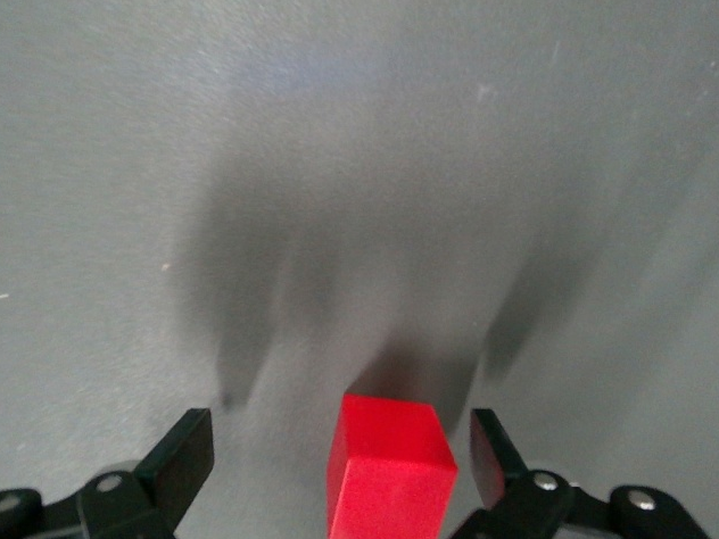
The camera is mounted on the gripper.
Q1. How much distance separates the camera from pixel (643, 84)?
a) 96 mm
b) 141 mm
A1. b) 141 mm

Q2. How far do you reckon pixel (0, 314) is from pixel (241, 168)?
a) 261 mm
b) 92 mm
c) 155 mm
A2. b) 92 mm

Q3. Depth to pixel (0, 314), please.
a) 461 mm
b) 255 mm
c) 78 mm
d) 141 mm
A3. d) 141 mm

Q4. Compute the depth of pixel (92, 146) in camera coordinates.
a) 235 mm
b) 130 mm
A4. b) 130 mm

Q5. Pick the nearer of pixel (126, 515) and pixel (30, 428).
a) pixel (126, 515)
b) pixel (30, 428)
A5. a) pixel (126, 515)

